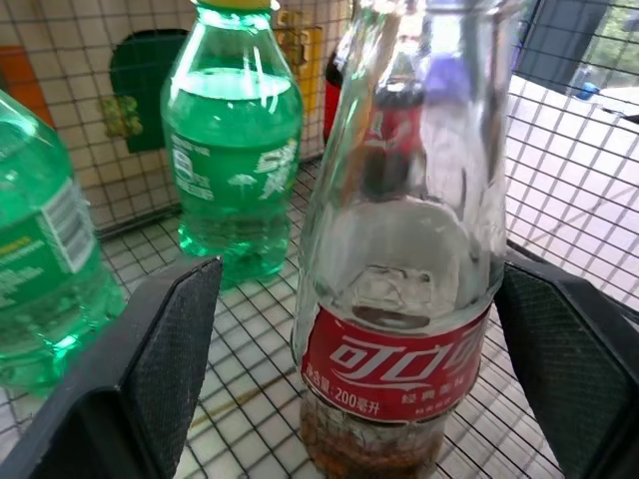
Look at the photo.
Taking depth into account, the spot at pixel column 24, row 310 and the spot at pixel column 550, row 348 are 15 centimetres apart.
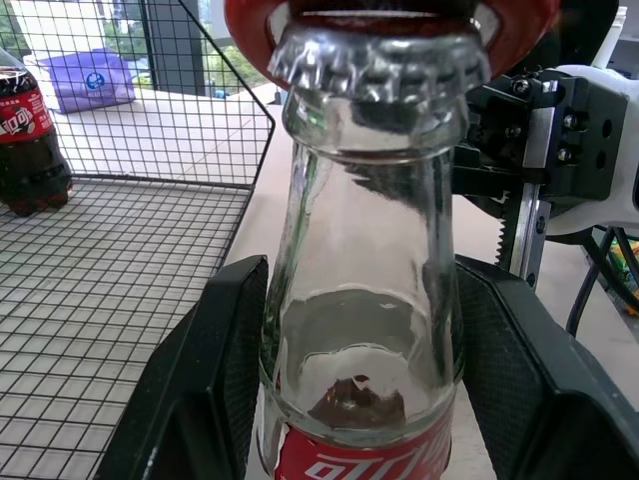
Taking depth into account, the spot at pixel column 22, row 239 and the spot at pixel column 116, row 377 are 18 centimetres apart.
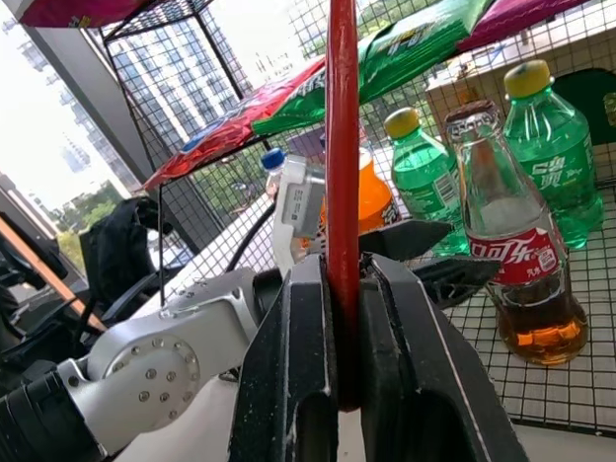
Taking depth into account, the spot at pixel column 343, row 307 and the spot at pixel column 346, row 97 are 4 centimetres apart.
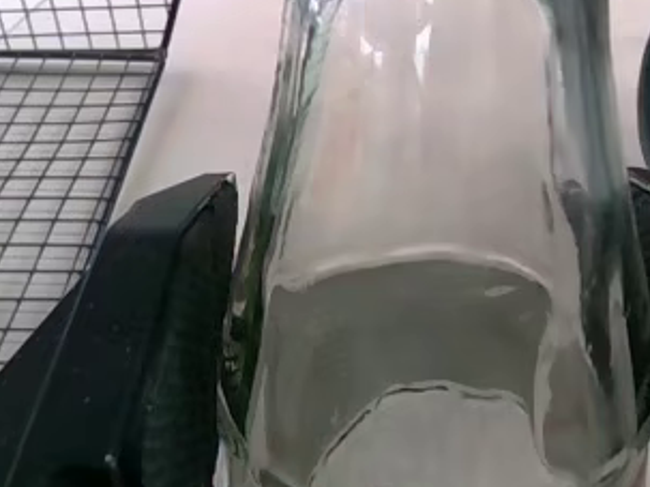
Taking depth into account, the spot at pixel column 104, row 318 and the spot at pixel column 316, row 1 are 3 centimetres apart.
